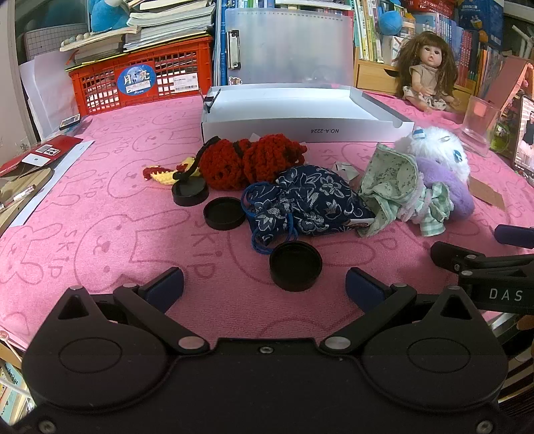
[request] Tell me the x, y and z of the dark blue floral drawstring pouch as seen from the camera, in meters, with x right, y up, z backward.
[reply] (0.029, 0.006, -0.168)
